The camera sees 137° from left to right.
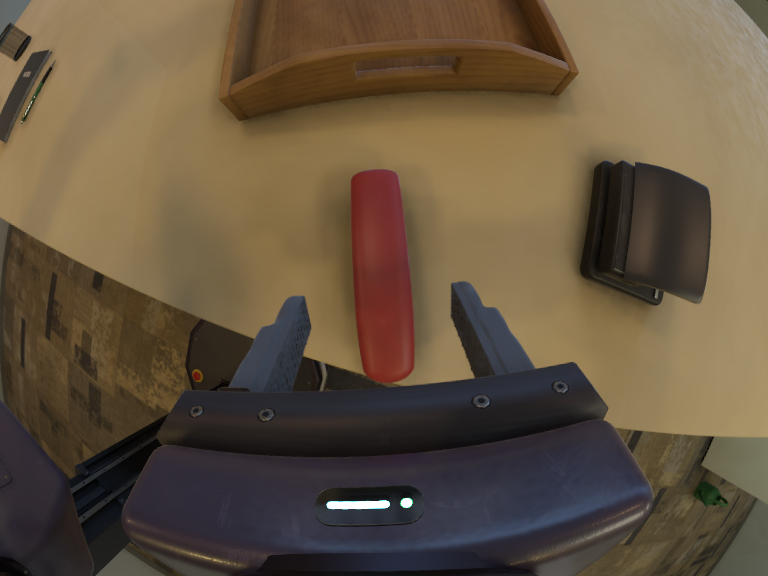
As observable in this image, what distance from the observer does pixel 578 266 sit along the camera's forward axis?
0.24 meters

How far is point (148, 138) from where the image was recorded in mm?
252

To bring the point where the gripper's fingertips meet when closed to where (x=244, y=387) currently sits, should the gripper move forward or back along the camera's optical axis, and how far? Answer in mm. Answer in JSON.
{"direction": "back", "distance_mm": 68}

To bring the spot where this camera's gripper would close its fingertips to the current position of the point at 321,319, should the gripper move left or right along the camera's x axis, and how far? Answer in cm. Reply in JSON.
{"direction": "left", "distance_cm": 4.7}

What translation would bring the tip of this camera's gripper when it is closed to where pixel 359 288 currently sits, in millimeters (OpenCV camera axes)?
(-12, -9, 28)

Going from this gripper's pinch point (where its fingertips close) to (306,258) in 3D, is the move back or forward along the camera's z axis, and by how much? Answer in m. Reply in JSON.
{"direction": "forward", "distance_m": 0.085}

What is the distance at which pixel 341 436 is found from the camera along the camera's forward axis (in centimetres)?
6.2

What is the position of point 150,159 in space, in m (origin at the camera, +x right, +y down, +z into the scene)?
(-0.243, -0.134, 0.252)

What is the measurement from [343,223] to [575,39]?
0.34 meters

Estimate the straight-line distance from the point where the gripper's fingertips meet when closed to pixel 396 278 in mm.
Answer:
32

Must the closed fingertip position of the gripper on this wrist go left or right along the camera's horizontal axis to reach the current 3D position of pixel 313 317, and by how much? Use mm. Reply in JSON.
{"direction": "left", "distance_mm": 53}

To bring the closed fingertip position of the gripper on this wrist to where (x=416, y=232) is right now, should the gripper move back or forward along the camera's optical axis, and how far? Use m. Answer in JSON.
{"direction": "forward", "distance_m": 0.083}

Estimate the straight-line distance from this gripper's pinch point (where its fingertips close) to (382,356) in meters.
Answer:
0.04

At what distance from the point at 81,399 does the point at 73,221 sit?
1.97 metres

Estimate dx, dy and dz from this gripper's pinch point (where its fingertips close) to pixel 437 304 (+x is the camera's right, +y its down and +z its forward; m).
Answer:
(0.044, 0.004, 0.083)

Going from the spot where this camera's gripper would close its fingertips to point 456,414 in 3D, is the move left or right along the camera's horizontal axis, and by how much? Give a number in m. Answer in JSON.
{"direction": "right", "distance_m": 0.018}

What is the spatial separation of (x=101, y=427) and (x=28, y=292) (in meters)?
1.19

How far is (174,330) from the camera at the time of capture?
1249 millimetres

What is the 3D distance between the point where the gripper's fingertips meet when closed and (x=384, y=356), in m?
0.04

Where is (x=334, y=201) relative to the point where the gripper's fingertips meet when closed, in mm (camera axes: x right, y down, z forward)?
(-37, -79, 85)
